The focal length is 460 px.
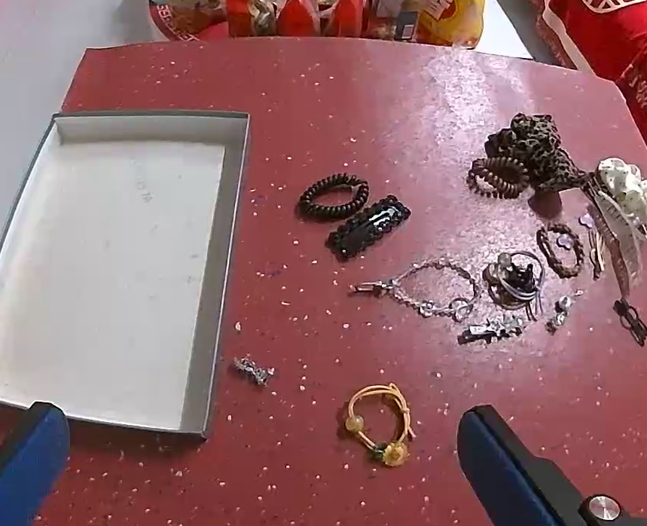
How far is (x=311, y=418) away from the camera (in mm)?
332

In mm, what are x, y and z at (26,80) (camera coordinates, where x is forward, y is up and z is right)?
(1234, 628, -970)

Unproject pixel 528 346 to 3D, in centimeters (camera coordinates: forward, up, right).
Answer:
(37.4, -7.1, 18.1)

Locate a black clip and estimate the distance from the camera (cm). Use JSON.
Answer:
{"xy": [367, 226], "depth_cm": 40.5}

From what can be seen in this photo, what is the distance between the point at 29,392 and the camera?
31.1 cm

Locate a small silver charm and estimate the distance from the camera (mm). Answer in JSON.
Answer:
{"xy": [252, 368], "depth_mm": 341}

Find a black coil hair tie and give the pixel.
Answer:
(333, 194)

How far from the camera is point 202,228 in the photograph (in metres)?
0.392

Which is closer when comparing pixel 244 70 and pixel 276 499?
pixel 276 499

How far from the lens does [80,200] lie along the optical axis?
39.5cm

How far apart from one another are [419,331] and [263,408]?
0.139 metres

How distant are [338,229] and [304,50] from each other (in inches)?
10.24

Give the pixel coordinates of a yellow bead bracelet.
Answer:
[378,425]

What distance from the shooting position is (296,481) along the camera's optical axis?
310 mm

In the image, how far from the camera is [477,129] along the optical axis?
1.593 ft

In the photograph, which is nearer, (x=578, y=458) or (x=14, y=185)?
(x=578, y=458)

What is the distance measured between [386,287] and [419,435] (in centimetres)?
12.2

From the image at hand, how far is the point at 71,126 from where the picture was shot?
16.28 inches

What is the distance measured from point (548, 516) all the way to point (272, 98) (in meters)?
0.474

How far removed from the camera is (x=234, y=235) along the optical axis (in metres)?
0.395

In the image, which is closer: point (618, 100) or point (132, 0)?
point (618, 100)

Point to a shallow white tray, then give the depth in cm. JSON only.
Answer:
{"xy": [8, 360], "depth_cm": 31.9}

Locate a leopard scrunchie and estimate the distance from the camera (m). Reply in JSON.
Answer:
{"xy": [532, 151], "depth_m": 0.433}
